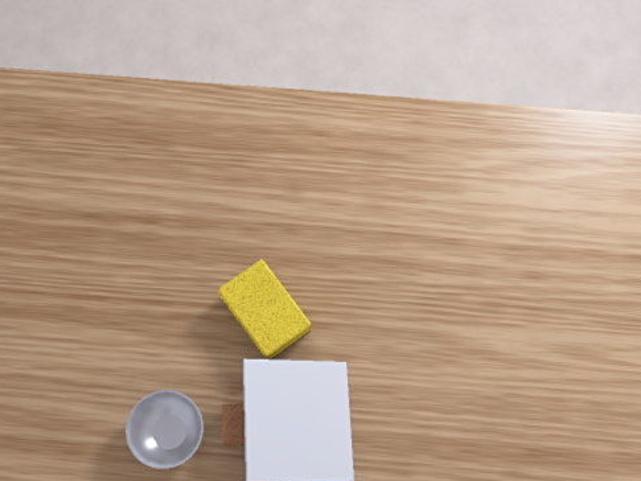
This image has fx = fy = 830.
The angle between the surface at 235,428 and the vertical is 90°.
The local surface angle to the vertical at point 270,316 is 90°.
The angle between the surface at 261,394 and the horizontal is 23°.
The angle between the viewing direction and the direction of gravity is 19°.
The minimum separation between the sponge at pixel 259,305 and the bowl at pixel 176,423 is 9.1 centimetres.
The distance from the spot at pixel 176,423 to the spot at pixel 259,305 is 16.0 centimetres.
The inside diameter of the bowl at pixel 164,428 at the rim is 7.9 centimetres.
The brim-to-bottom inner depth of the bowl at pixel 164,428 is 3.1 centimetres.
